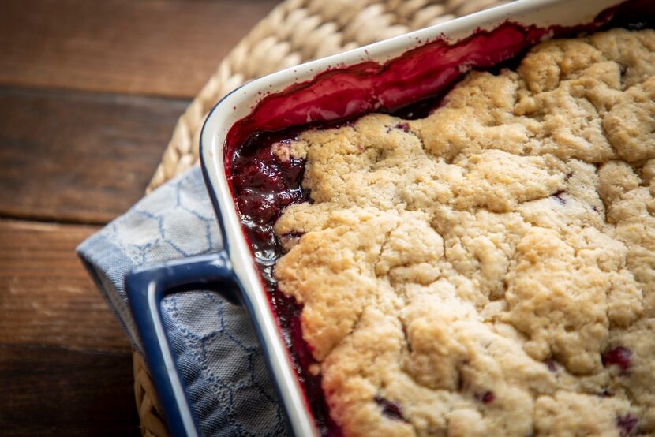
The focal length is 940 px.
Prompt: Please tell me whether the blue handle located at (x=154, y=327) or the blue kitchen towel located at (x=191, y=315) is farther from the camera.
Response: The blue kitchen towel.

